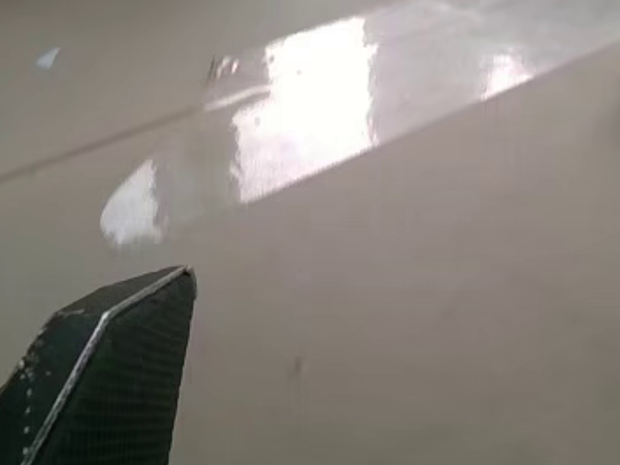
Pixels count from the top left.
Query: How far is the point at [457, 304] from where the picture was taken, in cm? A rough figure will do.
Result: Close to 13 centimetres.
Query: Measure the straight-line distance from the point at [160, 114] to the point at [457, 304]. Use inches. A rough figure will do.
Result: Looks like 4 inches.
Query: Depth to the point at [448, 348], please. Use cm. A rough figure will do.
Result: The point at [448, 348] sits about 12 centimetres away.
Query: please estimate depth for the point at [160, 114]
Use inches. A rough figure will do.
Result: Its depth is about 7 inches.
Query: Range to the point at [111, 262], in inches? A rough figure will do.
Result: It's 6 inches away.
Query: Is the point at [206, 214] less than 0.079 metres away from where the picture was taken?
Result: no
